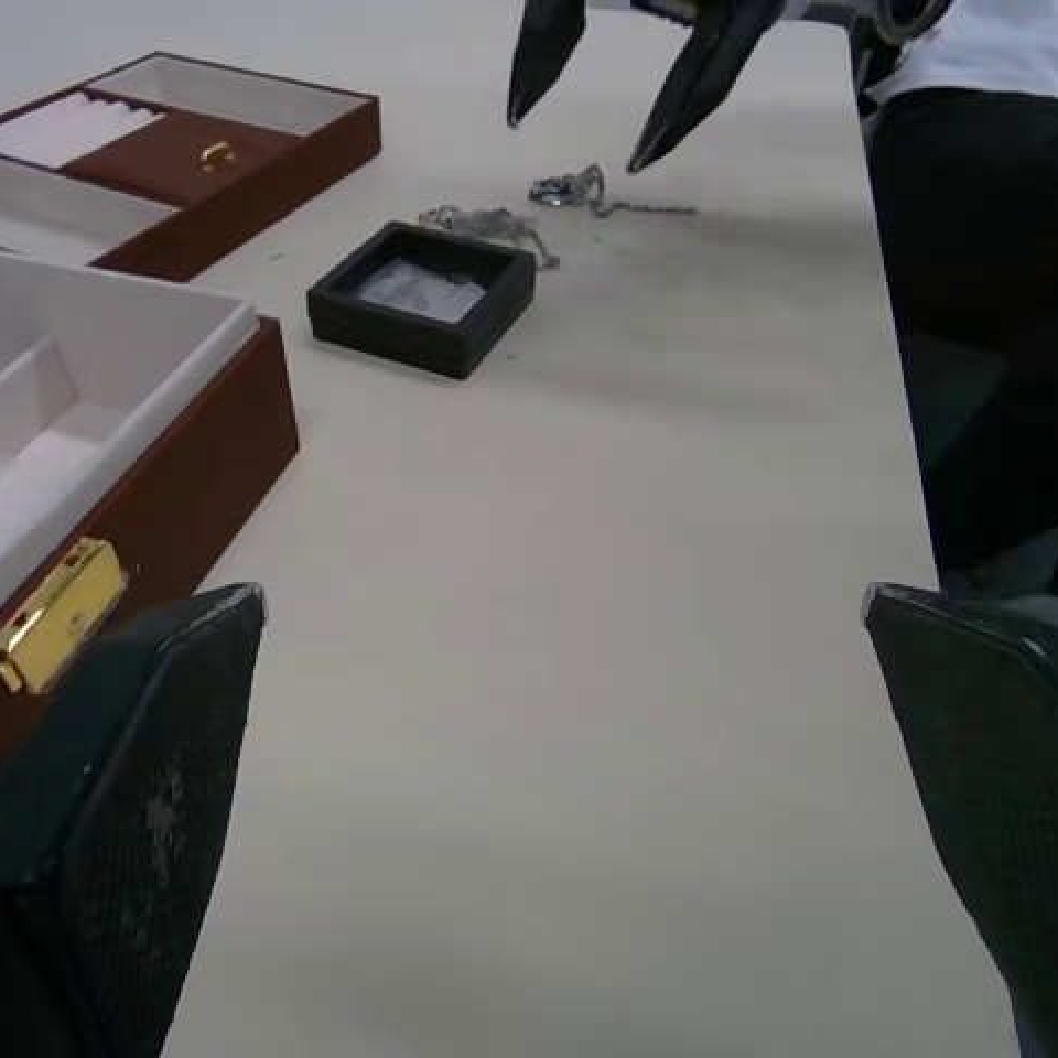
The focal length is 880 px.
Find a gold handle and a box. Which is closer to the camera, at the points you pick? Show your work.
Gold handle: at (60, 616), depth ≈ 18.9 cm
Box: at (448, 347), depth ≈ 31.6 cm
Depths: 18.9 < 31.6
Answer: gold handle
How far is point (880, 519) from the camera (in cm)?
27.0
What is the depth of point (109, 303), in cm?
26.4
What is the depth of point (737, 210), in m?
0.42
